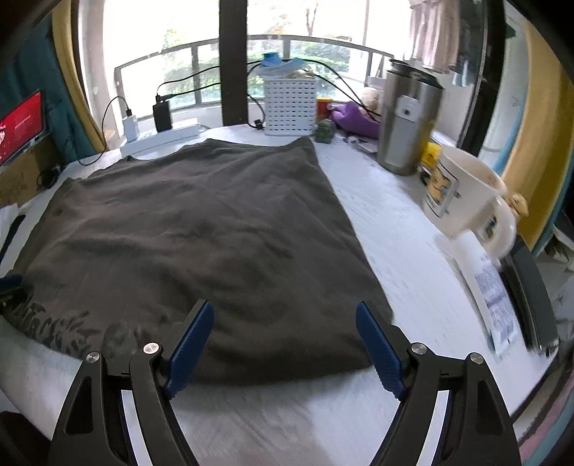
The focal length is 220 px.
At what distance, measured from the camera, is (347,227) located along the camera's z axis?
0.20 metres

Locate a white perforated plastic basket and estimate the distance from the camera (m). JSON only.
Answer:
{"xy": [291, 108], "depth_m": 0.338}

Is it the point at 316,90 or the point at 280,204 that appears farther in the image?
the point at 316,90

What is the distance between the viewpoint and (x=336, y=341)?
0.12 m

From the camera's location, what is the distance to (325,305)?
142mm

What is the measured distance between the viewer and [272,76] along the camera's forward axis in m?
0.30

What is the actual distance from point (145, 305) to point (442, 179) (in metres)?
0.30

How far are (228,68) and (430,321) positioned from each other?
56.6cm

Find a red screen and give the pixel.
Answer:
(22, 125)

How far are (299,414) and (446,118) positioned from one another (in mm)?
2478

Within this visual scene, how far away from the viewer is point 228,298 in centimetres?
14.4

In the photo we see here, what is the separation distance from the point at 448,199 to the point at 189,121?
20.10 inches

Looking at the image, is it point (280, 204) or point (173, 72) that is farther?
point (173, 72)

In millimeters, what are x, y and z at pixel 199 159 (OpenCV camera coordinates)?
(-126, -125, 290)

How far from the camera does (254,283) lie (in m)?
0.15

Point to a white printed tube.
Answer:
[492, 290]

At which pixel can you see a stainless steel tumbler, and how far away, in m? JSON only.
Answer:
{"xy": [407, 125], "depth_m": 0.219}

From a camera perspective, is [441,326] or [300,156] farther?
[300,156]

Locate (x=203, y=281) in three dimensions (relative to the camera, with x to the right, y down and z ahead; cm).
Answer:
(-6.0, 2.7, 15.2)

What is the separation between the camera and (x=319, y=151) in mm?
328

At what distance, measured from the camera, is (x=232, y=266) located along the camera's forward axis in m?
0.16
